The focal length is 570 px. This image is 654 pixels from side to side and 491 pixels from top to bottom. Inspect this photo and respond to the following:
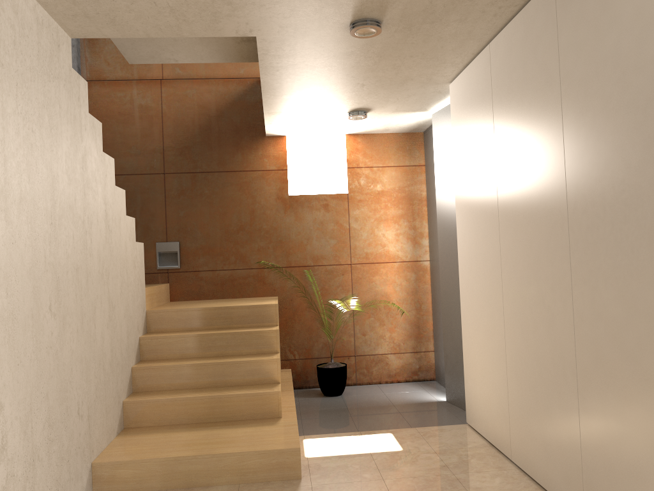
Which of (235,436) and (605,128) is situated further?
(235,436)

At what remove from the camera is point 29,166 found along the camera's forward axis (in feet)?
8.17

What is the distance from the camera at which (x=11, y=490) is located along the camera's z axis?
7.21ft

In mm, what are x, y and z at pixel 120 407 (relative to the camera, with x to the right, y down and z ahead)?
(-1352, 1060, 3707)

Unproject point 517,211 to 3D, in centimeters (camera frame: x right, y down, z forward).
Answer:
(104, -18, 309)

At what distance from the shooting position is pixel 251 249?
5.61 meters

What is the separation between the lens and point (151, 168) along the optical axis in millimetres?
5549

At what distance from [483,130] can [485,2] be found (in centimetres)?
86

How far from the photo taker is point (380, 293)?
570 cm

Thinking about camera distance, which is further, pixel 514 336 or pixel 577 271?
pixel 514 336

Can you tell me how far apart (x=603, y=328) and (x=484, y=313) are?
1351mm

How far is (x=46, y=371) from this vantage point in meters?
2.58

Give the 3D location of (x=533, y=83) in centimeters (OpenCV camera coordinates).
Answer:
(103, -81, 284)

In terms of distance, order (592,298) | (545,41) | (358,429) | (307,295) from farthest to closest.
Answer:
(307,295) → (358,429) → (545,41) → (592,298)

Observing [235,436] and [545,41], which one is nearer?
[545,41]

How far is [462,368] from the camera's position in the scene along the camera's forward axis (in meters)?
4.59

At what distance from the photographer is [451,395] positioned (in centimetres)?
481

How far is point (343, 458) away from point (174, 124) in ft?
11.9

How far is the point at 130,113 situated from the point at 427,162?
2971 mm

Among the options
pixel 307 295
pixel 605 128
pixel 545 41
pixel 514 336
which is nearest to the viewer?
pixel 605 128

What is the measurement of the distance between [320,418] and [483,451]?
144 centimetres

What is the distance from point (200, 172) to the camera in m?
5.59

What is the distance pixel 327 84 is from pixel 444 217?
1530mm
